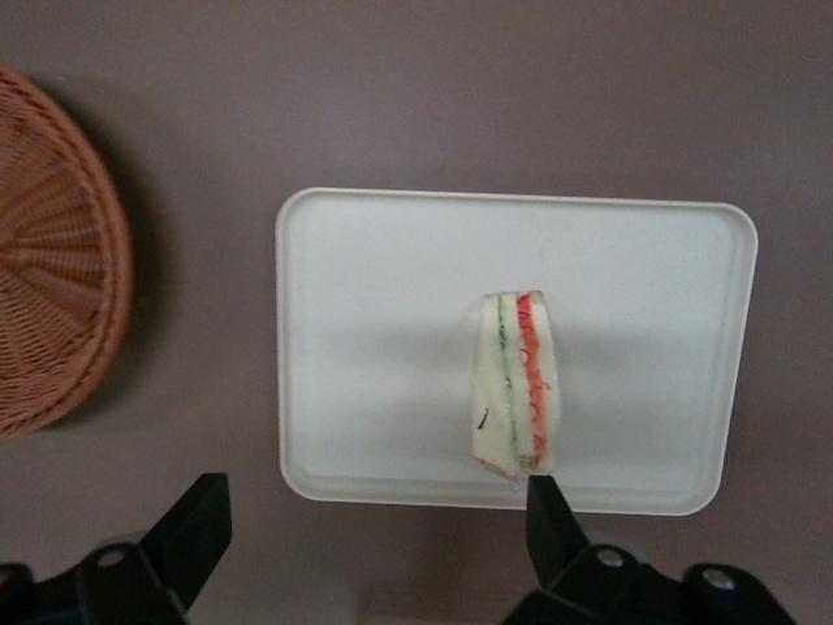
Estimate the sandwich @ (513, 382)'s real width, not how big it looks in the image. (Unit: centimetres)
7.0 centimetres
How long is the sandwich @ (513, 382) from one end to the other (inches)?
5.8 inches
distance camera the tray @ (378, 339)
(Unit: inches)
16.6 inches
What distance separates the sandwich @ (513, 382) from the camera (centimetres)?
36.8 centimetres
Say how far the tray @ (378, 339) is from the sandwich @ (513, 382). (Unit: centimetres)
12.0 centimetres
